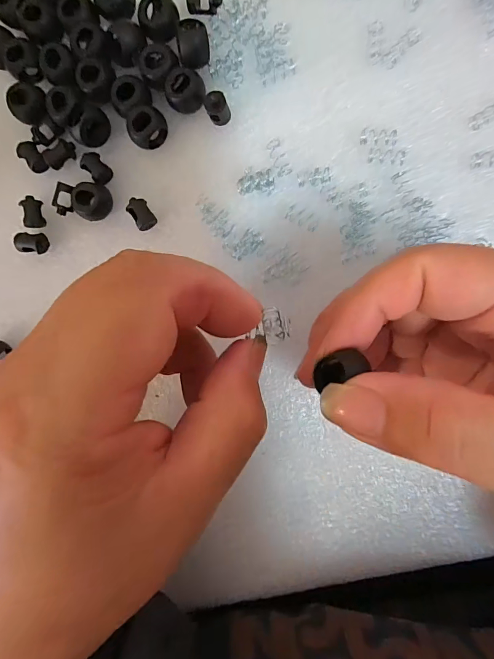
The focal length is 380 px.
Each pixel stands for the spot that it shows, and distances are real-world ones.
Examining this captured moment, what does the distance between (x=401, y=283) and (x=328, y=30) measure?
128 millimetres

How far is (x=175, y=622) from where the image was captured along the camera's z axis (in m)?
0.160

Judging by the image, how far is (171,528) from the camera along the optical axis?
0.335 ft

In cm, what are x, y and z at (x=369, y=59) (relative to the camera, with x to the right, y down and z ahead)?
(5.3, -11.7, 15.9)

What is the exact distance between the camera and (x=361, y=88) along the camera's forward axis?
0.526 feet

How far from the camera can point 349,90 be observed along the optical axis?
162 millimetres

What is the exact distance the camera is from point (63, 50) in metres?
0.171

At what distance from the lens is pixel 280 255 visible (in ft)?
0.567

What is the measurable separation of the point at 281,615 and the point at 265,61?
0.838ft

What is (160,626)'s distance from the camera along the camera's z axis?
15.8 cm

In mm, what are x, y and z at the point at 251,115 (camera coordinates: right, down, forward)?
(2, -98, 171)

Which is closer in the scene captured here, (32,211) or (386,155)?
(386,155)

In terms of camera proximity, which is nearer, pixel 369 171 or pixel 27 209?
pixel 369 171

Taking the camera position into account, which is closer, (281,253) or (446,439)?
(446,439)

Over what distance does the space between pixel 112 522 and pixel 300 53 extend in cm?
19.1

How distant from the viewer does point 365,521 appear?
0.183 m

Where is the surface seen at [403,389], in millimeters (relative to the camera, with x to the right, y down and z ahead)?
(41, 16, 98)

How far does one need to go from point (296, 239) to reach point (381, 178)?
4.5 cm

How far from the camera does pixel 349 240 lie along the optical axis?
0.167 metres

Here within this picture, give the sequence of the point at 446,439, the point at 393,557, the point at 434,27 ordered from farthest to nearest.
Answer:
the point at 393,557, the point at 434,27, the point at 446,439

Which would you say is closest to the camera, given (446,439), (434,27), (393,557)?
(446,439)

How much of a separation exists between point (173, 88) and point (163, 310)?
0.429 ft

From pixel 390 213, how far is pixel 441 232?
24mm
